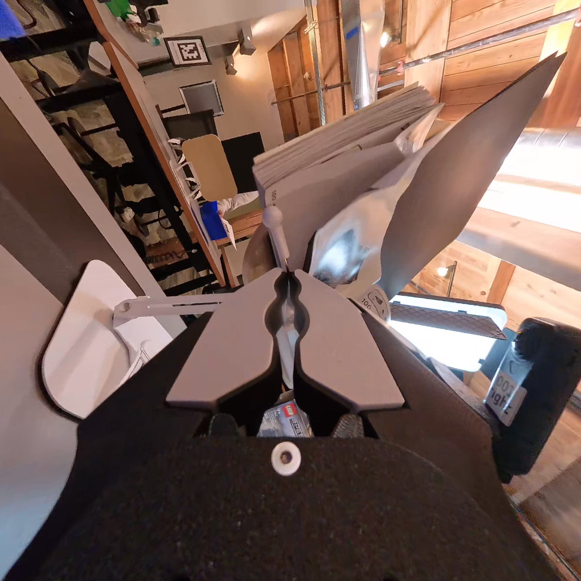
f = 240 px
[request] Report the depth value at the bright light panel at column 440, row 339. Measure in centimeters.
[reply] About 57.0 centimetres.
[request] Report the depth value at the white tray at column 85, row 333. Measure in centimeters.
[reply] About 19.9 centimetres.
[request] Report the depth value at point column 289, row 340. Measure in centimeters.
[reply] About 18.6 centimetres.
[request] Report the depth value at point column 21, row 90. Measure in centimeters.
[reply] About 25.1 centimetres.
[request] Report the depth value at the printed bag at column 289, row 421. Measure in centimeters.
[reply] About 61.0 centimetres.
